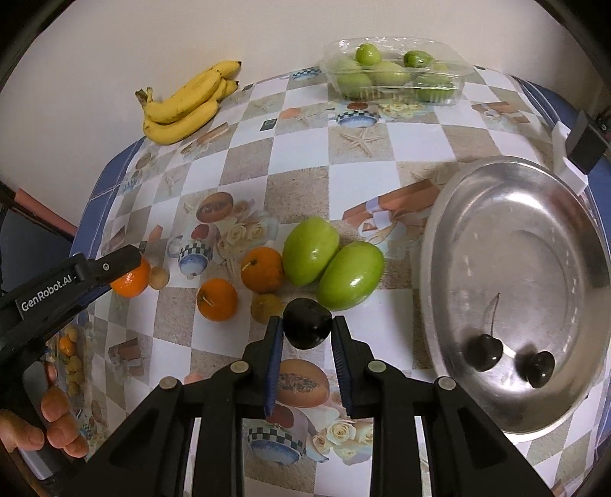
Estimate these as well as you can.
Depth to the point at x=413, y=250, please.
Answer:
6.8 in
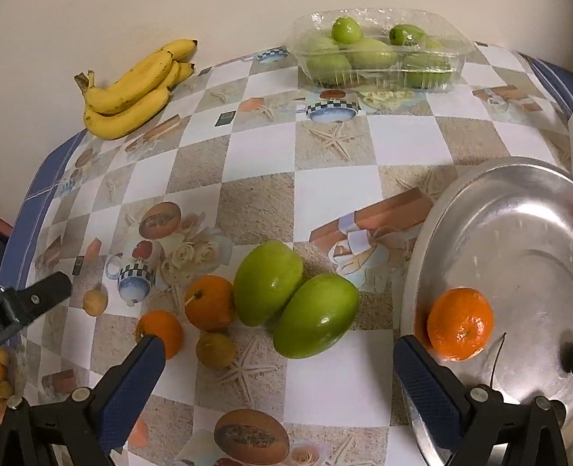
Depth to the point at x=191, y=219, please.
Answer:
9.0 in
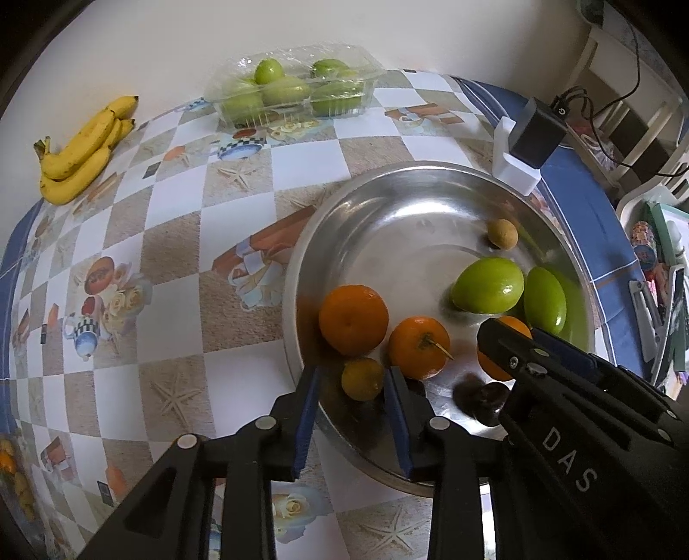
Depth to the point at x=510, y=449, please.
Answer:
2.4 in
